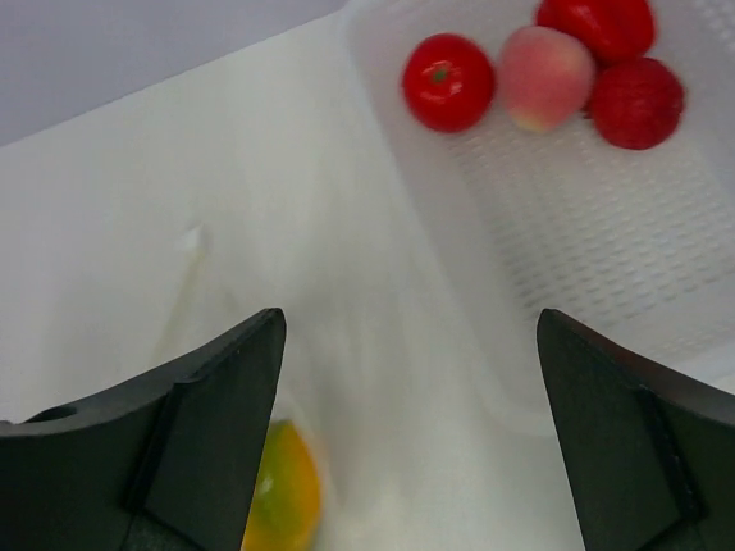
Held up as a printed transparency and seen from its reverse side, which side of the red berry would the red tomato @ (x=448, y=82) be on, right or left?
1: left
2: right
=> 2
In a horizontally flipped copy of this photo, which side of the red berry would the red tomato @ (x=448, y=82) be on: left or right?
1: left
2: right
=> 2
